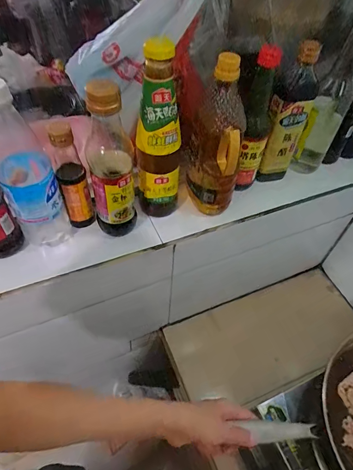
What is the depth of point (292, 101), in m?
0.527
